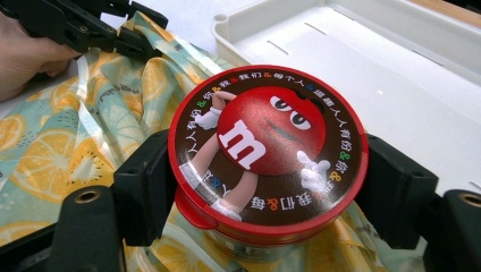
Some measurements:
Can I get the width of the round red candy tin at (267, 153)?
6.4cm
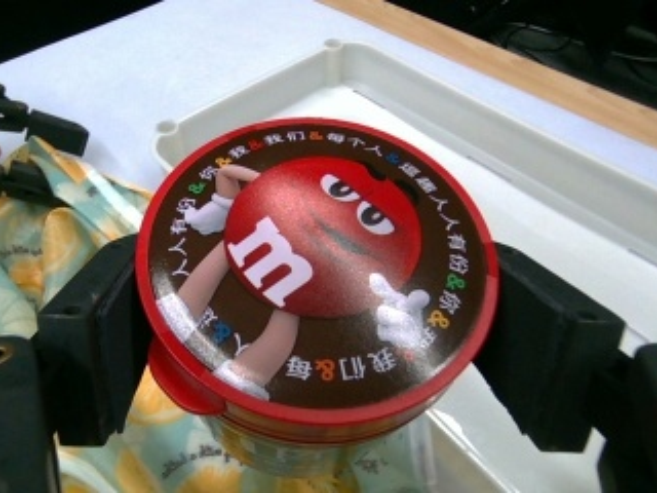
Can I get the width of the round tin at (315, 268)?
6.5cm
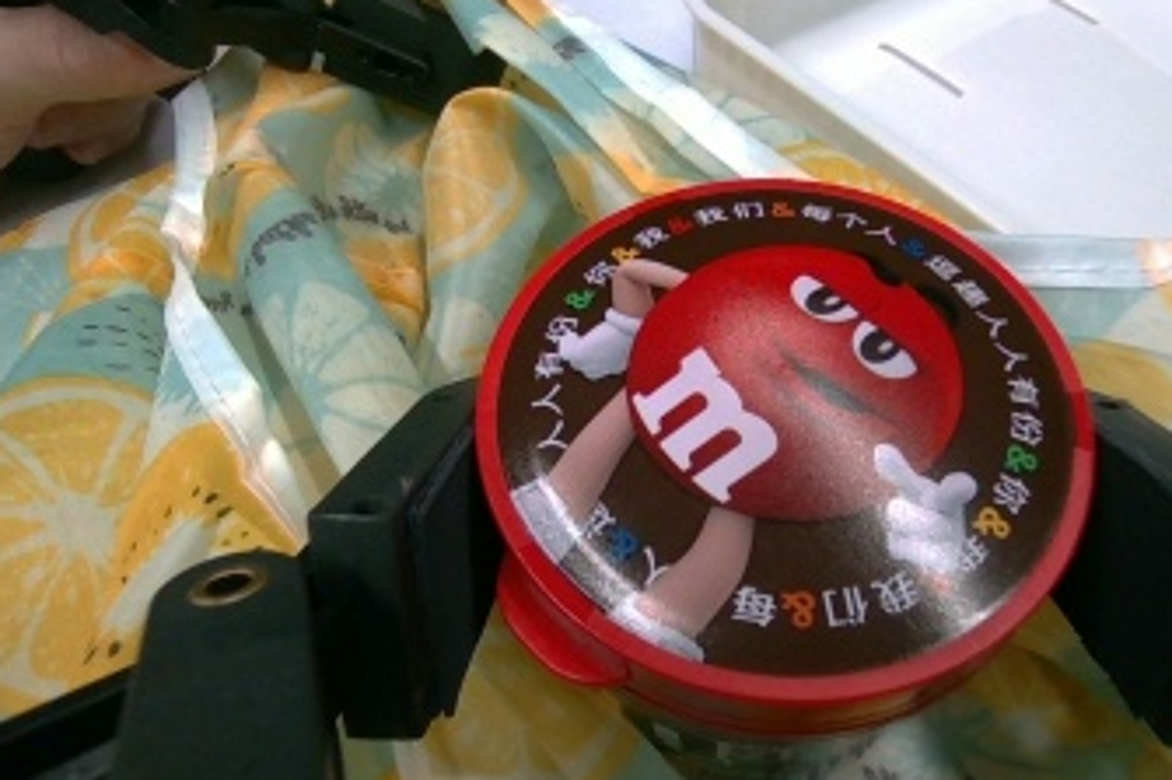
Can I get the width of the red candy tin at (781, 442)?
6.2cm
